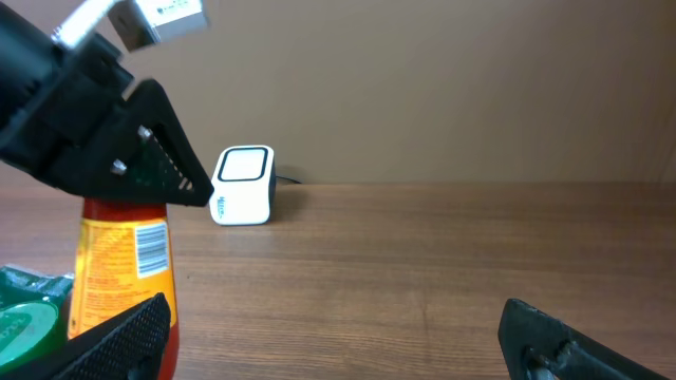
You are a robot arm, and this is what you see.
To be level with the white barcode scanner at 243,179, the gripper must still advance 401 millimeters.
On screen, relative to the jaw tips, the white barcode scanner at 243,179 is higher.
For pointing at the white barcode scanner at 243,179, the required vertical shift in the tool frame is down.
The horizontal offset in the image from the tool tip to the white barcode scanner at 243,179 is 140 millimeters left.
